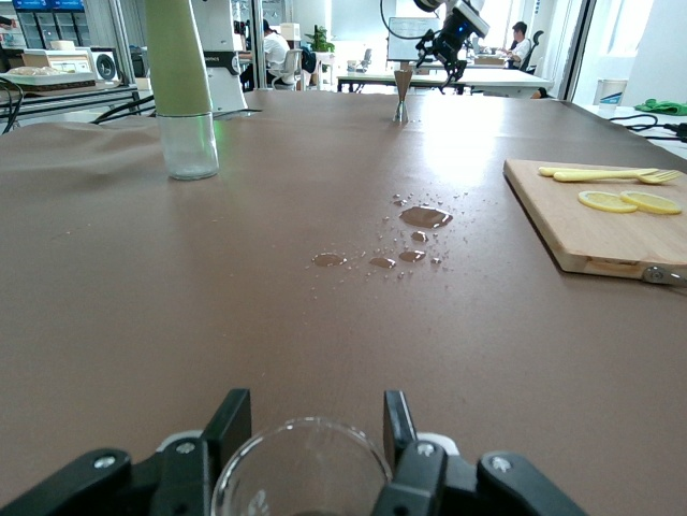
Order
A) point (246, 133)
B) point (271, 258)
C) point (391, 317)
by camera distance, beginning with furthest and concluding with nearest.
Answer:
point (246, 133), point (271, 258), point (391, 317)

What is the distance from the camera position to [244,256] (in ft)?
1.190

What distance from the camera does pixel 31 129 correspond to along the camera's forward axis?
743 mm

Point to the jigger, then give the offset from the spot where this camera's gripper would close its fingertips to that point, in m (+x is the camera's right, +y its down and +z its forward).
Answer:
(403, 88), offset (0.151, -0.483, 0.860)

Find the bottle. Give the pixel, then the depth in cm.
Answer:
(180, 86), 51.9 cm

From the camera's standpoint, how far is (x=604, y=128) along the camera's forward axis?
1.011 metres

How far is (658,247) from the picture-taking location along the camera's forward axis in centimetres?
35.0

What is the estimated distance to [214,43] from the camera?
994 millimetres

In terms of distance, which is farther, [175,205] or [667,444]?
[175,205]

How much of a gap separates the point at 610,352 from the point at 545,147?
25.26 inches

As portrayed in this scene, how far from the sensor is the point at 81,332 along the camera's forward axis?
0.263 meters

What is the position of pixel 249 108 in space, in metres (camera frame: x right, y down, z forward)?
(-0.282, -0.443, 1.209)

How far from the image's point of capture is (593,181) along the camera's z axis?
52.5cm

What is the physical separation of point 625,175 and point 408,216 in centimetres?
30.8

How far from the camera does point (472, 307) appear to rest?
29.7cm

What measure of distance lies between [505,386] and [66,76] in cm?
205.1

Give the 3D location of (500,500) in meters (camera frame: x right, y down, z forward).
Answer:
(0.037, 0.057, 0.098)

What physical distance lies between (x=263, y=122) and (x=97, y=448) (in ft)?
2.977

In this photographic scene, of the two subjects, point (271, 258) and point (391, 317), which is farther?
point (271, 258)
